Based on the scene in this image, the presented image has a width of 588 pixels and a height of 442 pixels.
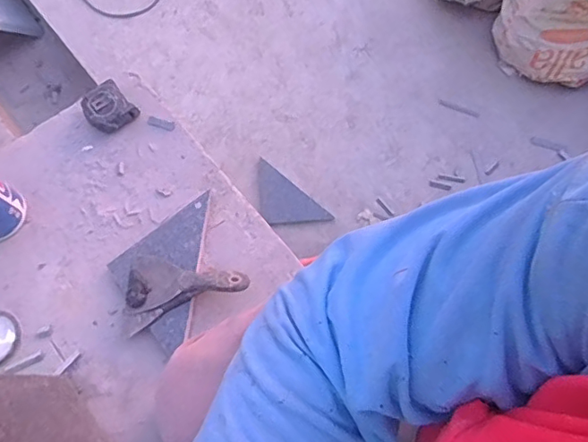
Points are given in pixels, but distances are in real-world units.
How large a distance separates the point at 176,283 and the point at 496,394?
2.126 ft

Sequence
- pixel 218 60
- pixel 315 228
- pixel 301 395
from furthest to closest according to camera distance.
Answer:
pixel 218 60 → pixel 315 228 → pixel 301 395

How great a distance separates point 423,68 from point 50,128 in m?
1.24

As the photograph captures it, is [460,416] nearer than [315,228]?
Yes

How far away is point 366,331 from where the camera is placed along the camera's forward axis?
10.51 inches

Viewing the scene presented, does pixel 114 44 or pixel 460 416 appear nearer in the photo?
pixel 460 416

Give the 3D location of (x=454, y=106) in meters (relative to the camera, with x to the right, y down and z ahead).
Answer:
(0.526, -0.375, 1.666)

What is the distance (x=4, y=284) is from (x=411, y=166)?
115.9 cm

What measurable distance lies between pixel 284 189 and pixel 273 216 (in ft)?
0.33

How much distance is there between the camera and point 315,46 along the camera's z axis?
1.74m

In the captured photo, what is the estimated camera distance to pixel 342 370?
27.6cm

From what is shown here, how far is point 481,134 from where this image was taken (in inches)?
63.78

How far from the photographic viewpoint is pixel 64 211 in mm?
903

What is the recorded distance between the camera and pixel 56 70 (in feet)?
6.34

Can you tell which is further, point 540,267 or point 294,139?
point 294,139

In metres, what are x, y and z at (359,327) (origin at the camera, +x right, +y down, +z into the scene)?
(0.034, 0.056, 0.271)

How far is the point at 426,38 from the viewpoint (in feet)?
5.77

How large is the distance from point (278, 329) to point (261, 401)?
4.0 cm

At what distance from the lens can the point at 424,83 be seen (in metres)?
1.71

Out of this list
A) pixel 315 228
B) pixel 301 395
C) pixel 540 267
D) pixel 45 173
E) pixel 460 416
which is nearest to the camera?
pixel 540 267

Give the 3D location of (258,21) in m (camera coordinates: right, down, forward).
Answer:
(-0.127, -0.712, 1.785)

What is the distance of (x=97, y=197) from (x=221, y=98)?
2.761 ft

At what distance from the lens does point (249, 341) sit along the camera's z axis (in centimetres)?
31.6
